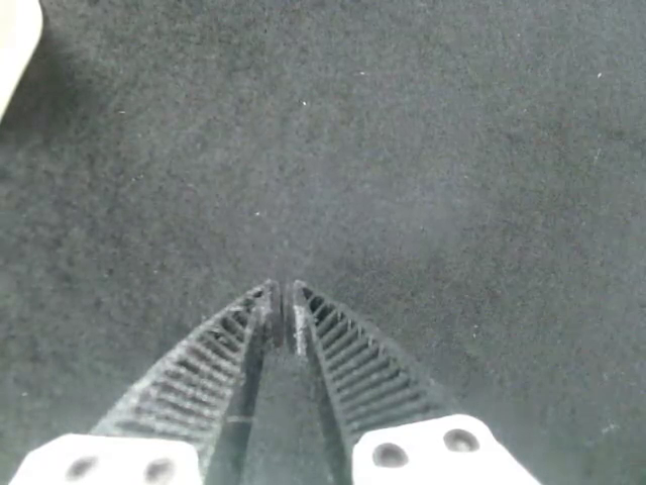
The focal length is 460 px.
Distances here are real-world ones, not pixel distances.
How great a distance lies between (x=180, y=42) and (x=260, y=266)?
8.0cm

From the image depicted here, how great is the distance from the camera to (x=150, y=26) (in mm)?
153

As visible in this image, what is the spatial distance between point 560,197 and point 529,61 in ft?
0.179

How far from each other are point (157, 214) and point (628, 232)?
182 millimetres

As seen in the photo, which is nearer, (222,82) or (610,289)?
(222,82)

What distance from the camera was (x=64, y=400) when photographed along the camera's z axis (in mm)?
145

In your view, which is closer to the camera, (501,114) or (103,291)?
(103,291)

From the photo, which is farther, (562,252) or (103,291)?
(562,252)

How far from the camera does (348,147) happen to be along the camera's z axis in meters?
0.165

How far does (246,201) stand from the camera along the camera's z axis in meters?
0.157

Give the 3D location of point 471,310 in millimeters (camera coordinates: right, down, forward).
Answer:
(58, 28, 172)

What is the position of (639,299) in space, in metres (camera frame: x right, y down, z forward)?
(0.131, 0.026, 0.186)

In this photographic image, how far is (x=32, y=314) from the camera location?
5.68 inches

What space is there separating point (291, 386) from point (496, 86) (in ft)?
0.441

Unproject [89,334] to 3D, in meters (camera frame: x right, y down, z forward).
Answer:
(-0.073, 0.032, 0.147)

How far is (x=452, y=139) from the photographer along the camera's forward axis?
0.173 m

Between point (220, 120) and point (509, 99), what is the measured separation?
11.0 centimetres

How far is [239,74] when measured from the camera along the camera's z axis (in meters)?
0.158

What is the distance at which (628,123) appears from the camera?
188 mm

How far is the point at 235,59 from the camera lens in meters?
0.158

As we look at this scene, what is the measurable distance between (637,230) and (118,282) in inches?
7.84
